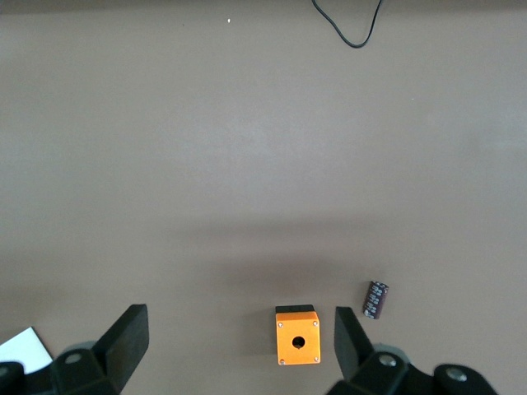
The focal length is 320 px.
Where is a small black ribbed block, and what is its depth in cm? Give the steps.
Pixel: (376, 299)
Endpoints: (369, 318), (380, 282)
Size in the image = √((380 − 369)² + (318 − 282)²) = 38 px
Real size ≈ 6.7 cm
Depth = focal length × real size ÷ size in the image = 320 × 6.7 ÷ 38 = 56.4 cm
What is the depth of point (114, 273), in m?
0.585
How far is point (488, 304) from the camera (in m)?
0.596
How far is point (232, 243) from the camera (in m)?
0.583
